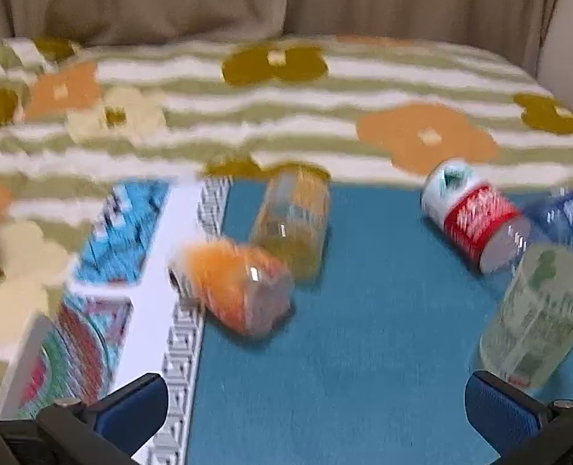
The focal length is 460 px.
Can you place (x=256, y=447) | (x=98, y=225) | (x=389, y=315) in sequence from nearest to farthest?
(x=256, y=447), (x=389, y=315), (x=98, y=225)

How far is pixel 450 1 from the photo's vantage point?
1.325 m

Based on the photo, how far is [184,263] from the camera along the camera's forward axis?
33.6cm

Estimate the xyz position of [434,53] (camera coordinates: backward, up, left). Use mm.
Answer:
(-1205, 517, -410)

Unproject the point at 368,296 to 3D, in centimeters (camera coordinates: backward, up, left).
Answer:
(-37.5, -5.2, -6.7)

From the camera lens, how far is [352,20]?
1.381 meters

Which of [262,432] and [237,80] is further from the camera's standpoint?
[237,80]

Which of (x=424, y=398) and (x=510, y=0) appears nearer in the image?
(x=424, y=398)

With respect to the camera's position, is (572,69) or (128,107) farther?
(572,69)

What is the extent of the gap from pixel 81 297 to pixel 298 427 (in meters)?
0.216

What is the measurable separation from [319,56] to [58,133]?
0.665 metres

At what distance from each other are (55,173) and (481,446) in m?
0.865

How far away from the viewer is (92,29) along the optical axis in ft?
4.529

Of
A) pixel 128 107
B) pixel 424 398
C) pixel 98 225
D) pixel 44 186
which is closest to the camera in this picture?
pixel 424 398

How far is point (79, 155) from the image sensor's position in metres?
0.873

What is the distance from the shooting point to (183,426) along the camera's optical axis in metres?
0.291

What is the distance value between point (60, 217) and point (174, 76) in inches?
20.52

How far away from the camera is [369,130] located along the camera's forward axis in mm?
916

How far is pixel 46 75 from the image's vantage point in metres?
1.193

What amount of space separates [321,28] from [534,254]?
1.327 metres

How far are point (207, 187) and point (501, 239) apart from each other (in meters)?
0.295

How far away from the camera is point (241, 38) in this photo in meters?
1.272

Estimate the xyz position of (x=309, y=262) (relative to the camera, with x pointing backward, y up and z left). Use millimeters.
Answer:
(-364, -23, -18)
